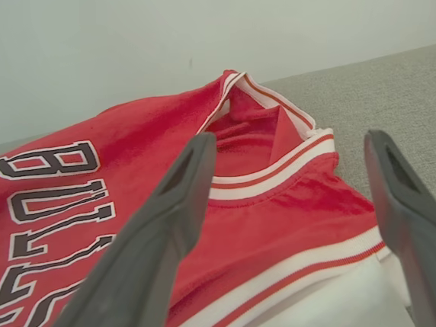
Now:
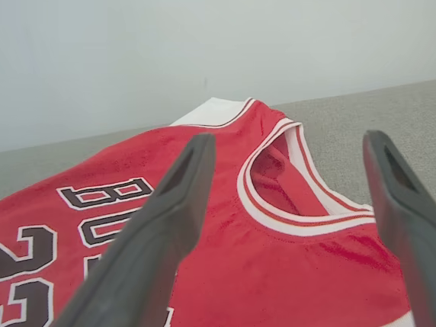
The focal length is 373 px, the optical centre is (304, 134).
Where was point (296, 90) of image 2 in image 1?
[288, 65]
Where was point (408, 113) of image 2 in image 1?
[417, 78]
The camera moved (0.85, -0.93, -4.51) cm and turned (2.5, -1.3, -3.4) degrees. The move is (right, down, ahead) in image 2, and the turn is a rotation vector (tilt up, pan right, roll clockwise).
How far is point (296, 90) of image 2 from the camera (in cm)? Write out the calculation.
In image 1: (288, 65)
Lens distortion: small
Corrected for the turn = (288, 65) rotated by (-2.5, 1.3, 3.4) degrees = (300, 81)
Disparity in y = 81 − 90 = -9 px, too small to triangulate
Depth by eye ≈ 66.4 cm
